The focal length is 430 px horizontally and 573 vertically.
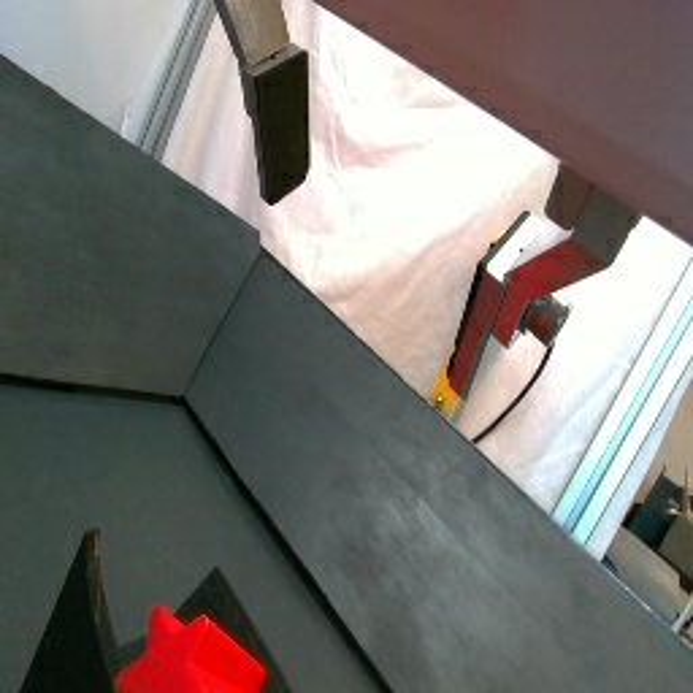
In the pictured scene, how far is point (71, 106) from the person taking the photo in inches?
15.76

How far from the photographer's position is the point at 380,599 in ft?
1.200

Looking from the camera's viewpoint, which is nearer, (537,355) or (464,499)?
(464,499)

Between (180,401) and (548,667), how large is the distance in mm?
407

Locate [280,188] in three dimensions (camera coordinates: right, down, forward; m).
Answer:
(-0.021, -0.045, 0.156)

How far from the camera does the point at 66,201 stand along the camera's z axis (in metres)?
0.385

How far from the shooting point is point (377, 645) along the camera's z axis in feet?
1.134

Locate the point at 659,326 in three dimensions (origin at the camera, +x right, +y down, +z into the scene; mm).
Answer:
(353, -19, 461)

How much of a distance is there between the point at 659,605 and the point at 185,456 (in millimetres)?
2354

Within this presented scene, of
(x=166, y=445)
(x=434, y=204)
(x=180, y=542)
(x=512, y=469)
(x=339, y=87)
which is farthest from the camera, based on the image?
(x=339, y=87)

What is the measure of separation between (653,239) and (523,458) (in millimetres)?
241

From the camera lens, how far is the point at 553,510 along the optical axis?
0.474 metres

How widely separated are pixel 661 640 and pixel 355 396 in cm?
32.0

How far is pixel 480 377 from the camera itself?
560 mm

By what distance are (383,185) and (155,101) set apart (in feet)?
1.857

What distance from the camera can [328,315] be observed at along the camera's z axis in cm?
55.5

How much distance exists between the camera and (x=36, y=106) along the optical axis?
14.66 inches

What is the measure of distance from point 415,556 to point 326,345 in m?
0.219

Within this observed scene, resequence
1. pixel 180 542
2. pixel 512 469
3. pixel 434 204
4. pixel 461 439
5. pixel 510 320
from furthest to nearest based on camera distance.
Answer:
1. pixel 434 204
2. pixel 512 469
3. pixel 461 439
4. pixel 180 542
5. pixel 510 320

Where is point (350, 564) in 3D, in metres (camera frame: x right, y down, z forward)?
(0.011, 0.145, 0.381)

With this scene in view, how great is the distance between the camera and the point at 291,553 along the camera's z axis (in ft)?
1.279

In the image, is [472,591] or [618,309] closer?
[472,591]

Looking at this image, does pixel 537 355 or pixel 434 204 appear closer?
pixel 537 355
